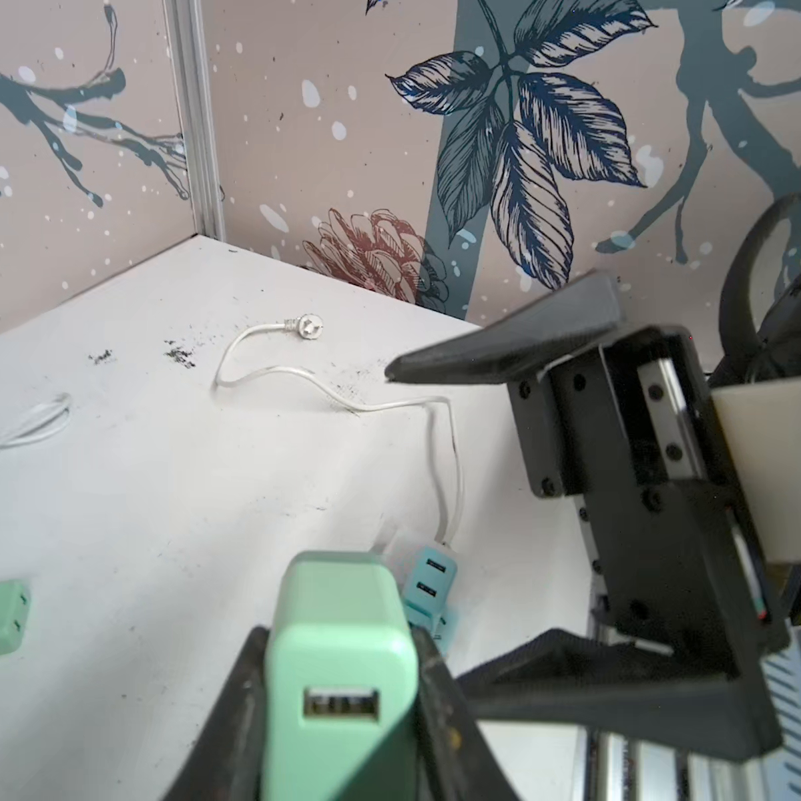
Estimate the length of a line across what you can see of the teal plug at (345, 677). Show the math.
True span ≈ 2.5 cm
Edge pixels: (266, 675), (417, 679)
Apparent span = sqrt((417 - 266)^2 + (679 - 675)^2) = 151 px
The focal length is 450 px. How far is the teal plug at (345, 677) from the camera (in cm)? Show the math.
Distance = focal length * true span / apparent span = 450 * 2.5 / 151 = 7.5 cm
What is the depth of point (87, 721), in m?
0.285
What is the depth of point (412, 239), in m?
0.697
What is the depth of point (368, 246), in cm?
74.3
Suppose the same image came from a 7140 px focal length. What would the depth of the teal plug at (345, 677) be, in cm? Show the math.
Distance = focal length * true span / apparent span = 7140 * 2.5 / 151 = 118.2 cm
